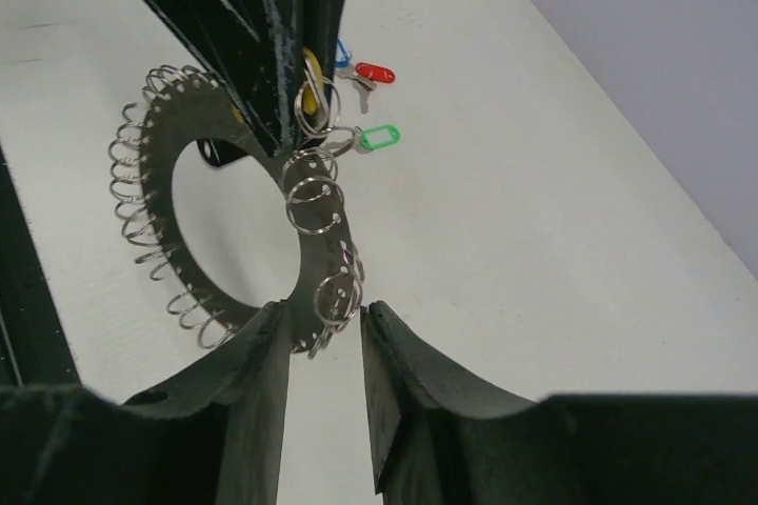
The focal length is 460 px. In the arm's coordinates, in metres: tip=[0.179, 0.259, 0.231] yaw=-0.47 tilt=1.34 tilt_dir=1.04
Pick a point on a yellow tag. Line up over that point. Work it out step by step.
Yellow tag: at (308, 100)
Going straight down, the gripper lands at: (313, 328)
Gap right in the picture ≈ -0.013 m
Gap up in the picture ≈ 0.061 m
Picture right, in the arm's axes = (cos(yaw), sin(yaw)) = (cos(-0.47), sin(-0.47)) = (0.892, -0.453)
Picture up, in the arm's axes = (-sin(yaw), cos(yaw)) = (0.453, 0.892)
Move = gap right × picture right + gap up × picture up = -0.013 × (0.892, -0.453) + 0.061 × (0.453, 0.892) = (0.016, 0.060) m
New position = tip + move = (0.179, 0.259) + (0.016, 0.060) = (0.195, 0.319) m
Length of the move = √(0.016² + 0.060²) = 0.062 m
Lined up already (within 0.02 m)? 0.062 ≥ 0.02, so no
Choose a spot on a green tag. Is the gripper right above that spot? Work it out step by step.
Green tag: at (383, 136)
Going straight down, the gripper lands at: (313, 328)
Gap right in the picture ≈ 0.110 m
Gap up in the picture ≈ 0.271 m
Picture right, in the arm's axes = (cos(yaw), sin(yaw)) = (cos(-0.47), sin(-0.47)) = (0.892, -0.453)
Picture up, in the arm's axes = (-sin(yaw), cos(yaw)) = (0.453, 0.892)
Move = gap right × picture right + gap up × picture up = 0.110 × (0.892, -0.453) + 0.271 × (0.453, 0.892) = (0.221, 0.192) m
New position = tip + move = (0.179, 0.259) + (0.221, 0.192) = (0.400, 0.451) m
Length of the move = √(0.221² + 0.192²) = 0.293 m
Lined up (within 0.02 m)? 0.293 ≥ 0.02, so no
